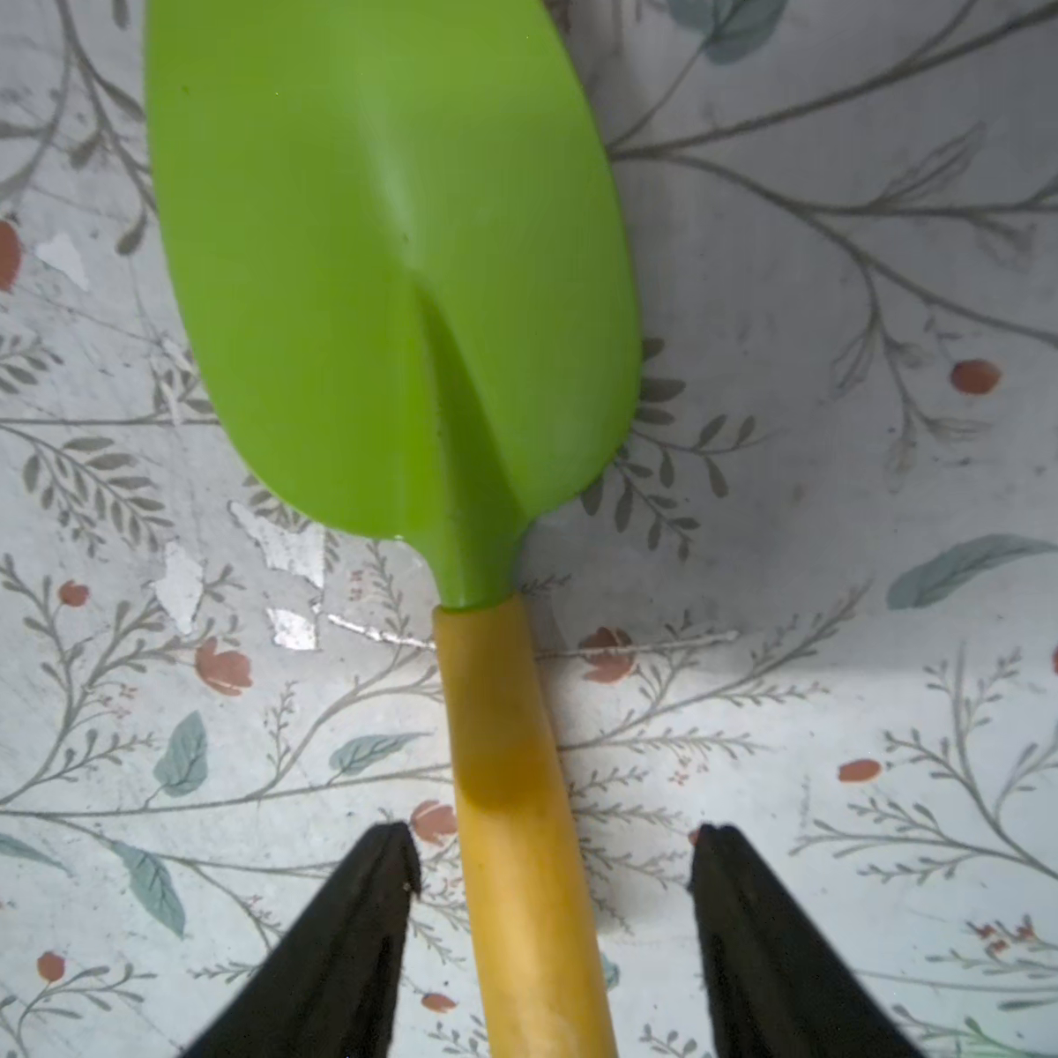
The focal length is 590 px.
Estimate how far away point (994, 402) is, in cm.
10.4
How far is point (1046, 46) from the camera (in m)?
0.09
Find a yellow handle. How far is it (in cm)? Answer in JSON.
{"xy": [527, 894], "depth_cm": 11.2}
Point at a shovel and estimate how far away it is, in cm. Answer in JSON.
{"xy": [398, 255], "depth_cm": 9.4}
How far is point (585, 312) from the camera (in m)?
0.10
